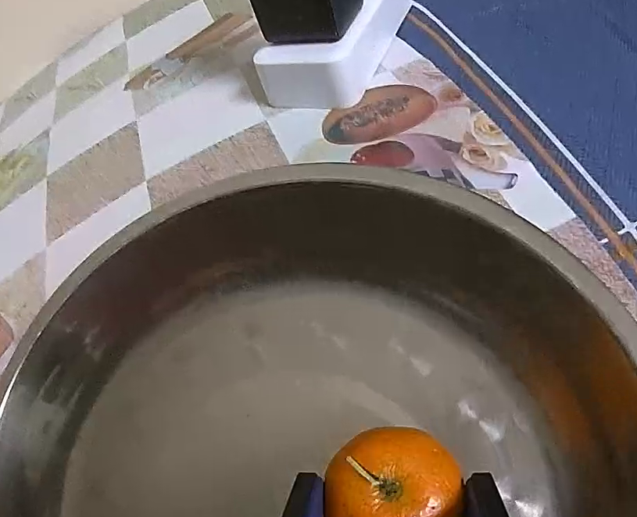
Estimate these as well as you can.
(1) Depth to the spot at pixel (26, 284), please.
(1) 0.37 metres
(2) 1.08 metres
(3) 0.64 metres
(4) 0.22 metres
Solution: 4
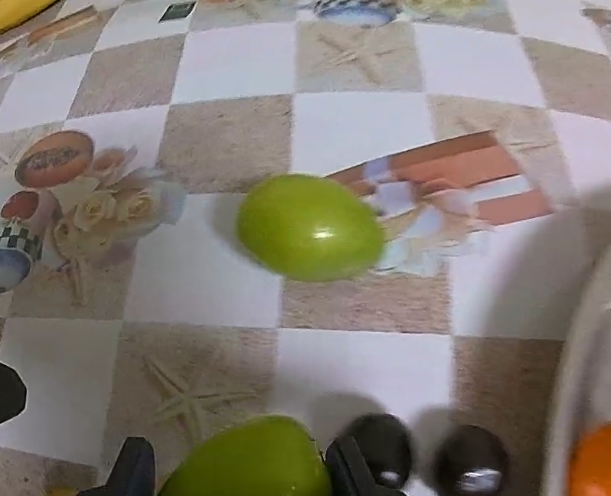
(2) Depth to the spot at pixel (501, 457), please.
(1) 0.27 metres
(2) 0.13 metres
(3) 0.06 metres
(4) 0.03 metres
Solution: 2
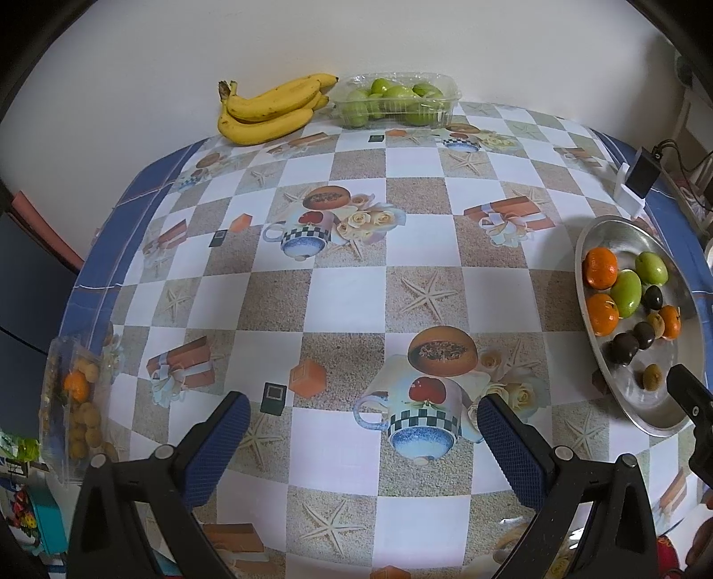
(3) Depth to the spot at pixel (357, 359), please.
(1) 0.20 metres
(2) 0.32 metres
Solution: 1
